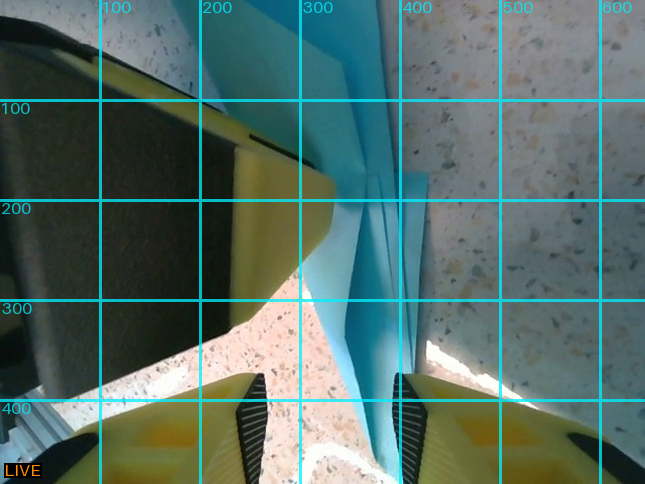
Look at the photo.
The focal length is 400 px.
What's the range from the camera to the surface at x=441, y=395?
8 cm.

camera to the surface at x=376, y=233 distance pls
11 cm.

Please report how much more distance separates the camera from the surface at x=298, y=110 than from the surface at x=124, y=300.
4 cm.

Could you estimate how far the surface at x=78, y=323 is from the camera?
7 cm.

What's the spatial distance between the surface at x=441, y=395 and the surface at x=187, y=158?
6 cm.

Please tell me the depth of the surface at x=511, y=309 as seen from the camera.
10 cm.

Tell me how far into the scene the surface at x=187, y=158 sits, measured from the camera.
6 cm.

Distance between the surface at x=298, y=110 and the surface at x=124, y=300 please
7 cm.

